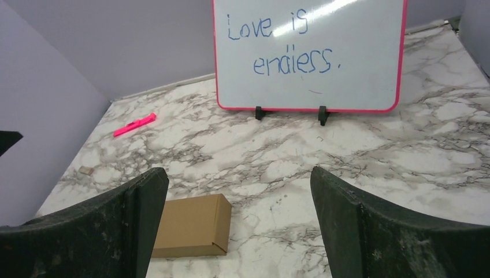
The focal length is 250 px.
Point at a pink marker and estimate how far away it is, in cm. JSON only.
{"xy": [145, 121], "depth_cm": 79.7}
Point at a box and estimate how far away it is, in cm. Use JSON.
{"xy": [193, 234], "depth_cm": 42.6}
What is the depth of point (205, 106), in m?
0.740
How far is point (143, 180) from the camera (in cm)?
11.8
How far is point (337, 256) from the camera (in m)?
0.106
